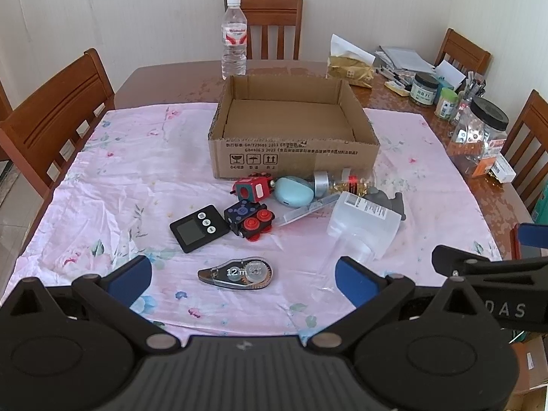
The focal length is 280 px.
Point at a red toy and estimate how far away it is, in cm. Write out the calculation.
Pixel: (256, 187)
Endpoints: (237, 196), (273, 179)
Size in the image = √((273 − 237)² + (196 − 179)²) = 40 px
Actual size ≈ 5.5 cm
Depth = focal length × actual size ÷ size in the image = 280 × 5.5 ÷ 40 = 38.5 cm
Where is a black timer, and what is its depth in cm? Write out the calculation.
Pixel: (202, 227)
Endpoints: (177, 239), (221, 217)
Size in the image = √((221 − 177)² + (239 − 217)²) = 49 px
Actual size ≈ 6.7 cm
Depth = focal length × actual size ÷ size in the image = 280 × 6.7 ÷ 49 = 38.3 cm
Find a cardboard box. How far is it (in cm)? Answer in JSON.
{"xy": [279, 126], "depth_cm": 52.0}
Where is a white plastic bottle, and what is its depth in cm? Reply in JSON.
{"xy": [233, 22], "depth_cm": 58.2}
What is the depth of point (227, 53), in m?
0.641
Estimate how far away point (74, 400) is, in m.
0.036
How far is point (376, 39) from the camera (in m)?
1.289
